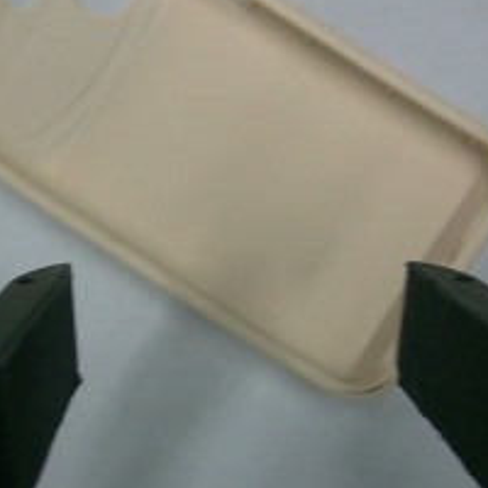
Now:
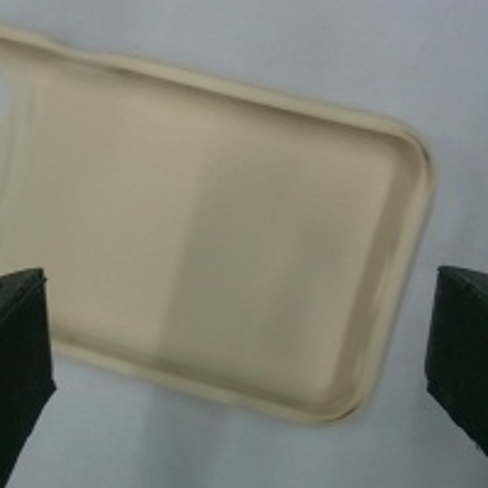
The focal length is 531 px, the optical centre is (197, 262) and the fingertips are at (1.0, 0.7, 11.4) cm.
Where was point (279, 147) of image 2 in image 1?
[376, 123]
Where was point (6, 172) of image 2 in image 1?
[104, 63]
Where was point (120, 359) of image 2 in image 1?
[152, 264]
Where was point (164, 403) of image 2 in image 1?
[183, 323]
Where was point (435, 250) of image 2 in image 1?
out of view
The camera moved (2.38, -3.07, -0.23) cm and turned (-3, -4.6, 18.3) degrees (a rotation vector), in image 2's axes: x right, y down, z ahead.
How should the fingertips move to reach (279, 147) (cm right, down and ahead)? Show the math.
Match in image 1: (376, 123)
Lens distortion: small
With the camera's turn undone = (376, 123) rotated by (3, 4.6, -18.3) degrees = (367, 30)
Disparity in y = 30 − 147 = -117 px
Pixels from centre = 30 − 262 = -232 px
Depth = (focal length × move down − pixels from centre × move ahead) ÷ disparity = (531 × (-3.07) − (-232) × (-0.23)) ÷ (-117) = (-1630.17 − 53.36) ÷ (-117) = -1683.53 ÷ (-117) = 14.4 cm
Right of the camera = (x − centre x) × depth ÷ focal length = (279 − 197) × 14.4 ÷ 531 = 2.2 cm
Down from the camera = (y − centre y) × depth ÷ focal length = (147 − 262) × 14.4 ÷ 531 = -3.1 cm
Offset = (right, down, depth) − fingertips = (2.2, -3.1, 14.4) − (1.0, 0.7, 11.4) = (1.2, -3.8, 3.0) cm
Would the fingertips close on that exact spot? no
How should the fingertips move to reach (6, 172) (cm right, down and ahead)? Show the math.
Match in image 1: (104, 63)
Lens distortion: small
With the camera's turn undone = (104, 63) rotated by (3, 4.6, -18.3) degrees = (83, 68)
Disparity in y = 68 − 172 = -104 px
Pixels from centre = 68 − 262 = -194 px
Depth = (focal length × move down − pixels from centre × move ahead) ÷ disparity = (531 × (-3.07) − (-194) × (-0.23)) ÷ (-104) = (-1630.17 − 44.62) ÷ (-104) = -1674.79 ÷ (-104) = 16.1 cm
Right of the camera = (x − centre x) × depth ÷ focal length = (6 − 197) × 16.1 ÷ 531 = -5.8 cm
Down from the camera = (y − centre y) × depth ÷ focal length = (172 − 262) × 16.1 ÷ 531 = -2.7 cm
Offset = (right, down, depth) − fingertips = (-5.8, -2.7, 16.1) − (1.0, 0.7, 11.4) = (-6.8, -3.4, 4.7) cm
Would the fingertips close on that exact spot? no
